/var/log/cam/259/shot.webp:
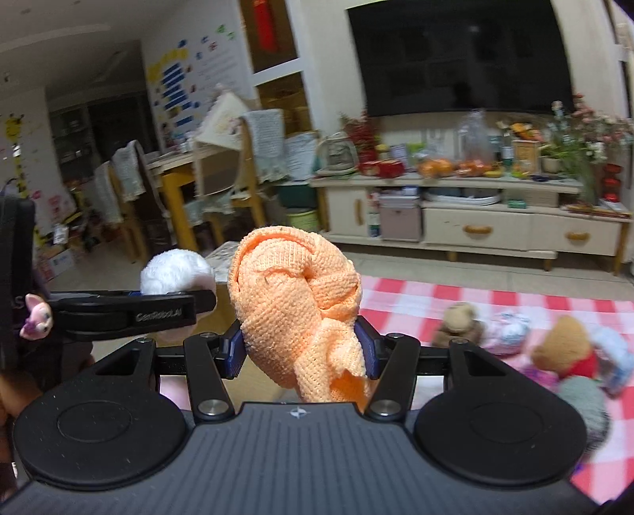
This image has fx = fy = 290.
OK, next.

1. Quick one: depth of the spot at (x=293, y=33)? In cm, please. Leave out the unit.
152
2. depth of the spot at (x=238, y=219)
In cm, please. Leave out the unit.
209
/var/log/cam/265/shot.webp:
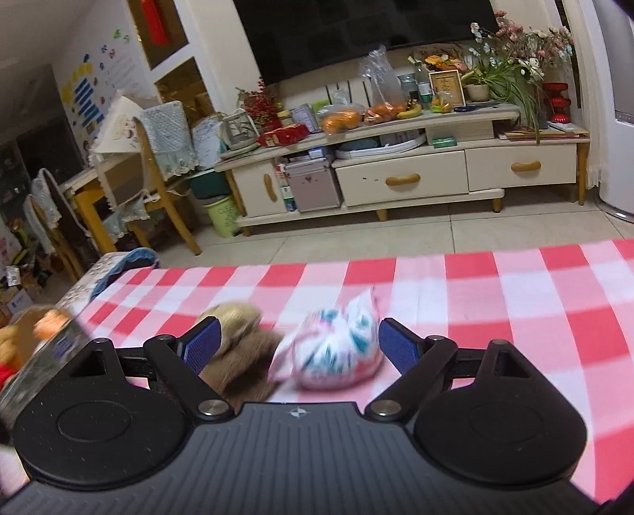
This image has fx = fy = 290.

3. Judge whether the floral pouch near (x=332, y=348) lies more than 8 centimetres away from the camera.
yes
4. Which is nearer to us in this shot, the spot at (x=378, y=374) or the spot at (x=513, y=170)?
spot at (x=378, y=374)
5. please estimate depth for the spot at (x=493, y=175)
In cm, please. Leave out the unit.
91
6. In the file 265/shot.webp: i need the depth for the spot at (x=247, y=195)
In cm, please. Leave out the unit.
134
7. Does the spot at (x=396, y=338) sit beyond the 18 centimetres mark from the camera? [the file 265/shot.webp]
no
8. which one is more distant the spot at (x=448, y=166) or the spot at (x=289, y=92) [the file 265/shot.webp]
spot at (x=289, y=92)
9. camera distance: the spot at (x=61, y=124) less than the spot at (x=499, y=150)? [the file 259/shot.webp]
no
